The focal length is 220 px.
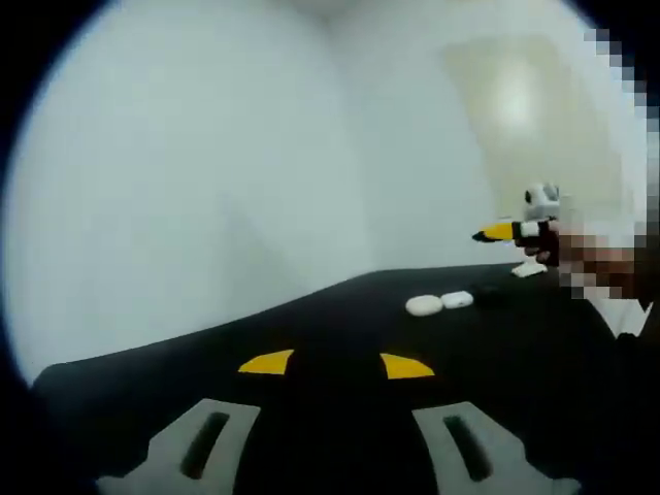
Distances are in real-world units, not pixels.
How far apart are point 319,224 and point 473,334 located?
0.571 meters

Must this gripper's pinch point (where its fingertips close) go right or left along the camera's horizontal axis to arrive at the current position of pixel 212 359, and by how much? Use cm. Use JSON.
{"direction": "left", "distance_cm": 18.5}

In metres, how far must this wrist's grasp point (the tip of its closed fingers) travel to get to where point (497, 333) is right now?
0.231

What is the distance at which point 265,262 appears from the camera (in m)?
0.561

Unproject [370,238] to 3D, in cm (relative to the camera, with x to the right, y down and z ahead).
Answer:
(14.3, -6.4, 91.2)

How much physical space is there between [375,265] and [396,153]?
0.476m

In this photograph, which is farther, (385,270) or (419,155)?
(385,270)

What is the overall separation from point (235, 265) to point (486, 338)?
1.731 feet

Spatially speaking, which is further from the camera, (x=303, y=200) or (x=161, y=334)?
(x=303, y=200)

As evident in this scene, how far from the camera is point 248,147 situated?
52.1 cm

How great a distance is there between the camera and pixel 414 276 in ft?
2.167

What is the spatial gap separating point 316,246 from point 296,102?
21.03 inches

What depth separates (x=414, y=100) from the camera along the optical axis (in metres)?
0.667

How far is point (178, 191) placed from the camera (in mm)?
389

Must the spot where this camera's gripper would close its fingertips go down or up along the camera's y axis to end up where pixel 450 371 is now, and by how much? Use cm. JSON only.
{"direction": "down", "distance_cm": 6.7}

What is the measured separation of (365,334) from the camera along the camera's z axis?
312 millimetres

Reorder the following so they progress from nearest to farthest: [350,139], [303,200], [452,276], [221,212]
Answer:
[221,212] → [452,276] → [303,200] → [350,139]

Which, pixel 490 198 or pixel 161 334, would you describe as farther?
pixel 490 198

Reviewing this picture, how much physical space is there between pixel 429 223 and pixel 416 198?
0.106m

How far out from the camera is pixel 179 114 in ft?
1.185

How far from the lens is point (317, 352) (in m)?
0.274

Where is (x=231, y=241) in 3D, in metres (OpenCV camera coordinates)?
(-0.258, -0.030, 0.492)

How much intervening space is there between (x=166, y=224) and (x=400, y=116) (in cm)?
87.1

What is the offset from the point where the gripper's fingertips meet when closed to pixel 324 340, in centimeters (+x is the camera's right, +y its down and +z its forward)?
(-1.6, 8.0, 18.7)

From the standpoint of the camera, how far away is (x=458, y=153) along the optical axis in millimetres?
619

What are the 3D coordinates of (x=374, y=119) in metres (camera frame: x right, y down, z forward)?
(0.162, -0.574, 0.791)

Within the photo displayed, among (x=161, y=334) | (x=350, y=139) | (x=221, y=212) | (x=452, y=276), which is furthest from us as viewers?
(x=350, y=139)
